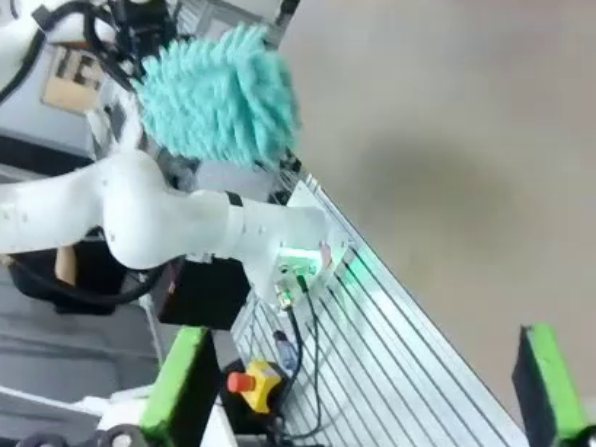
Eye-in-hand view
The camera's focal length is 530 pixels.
Prompt: camera to point (222,176) longer than camera to point (337,73)?
Response: Yes.

Prompt: Please identify which of point (376,140) and point (589,207) is nearest the camera.
Response: Point (589,207).

Prompt: Estimate the camera's range to point (567,133). A rough figure will do. Write numbers in words.
Response: Four hundred thirty-two millimetres.

Prompt: Can you estimate how far point (337,73) is from point (175,418)? A rough figure will do. Write numbers in words.
Response: Seven hundred thirty-six millimetres.

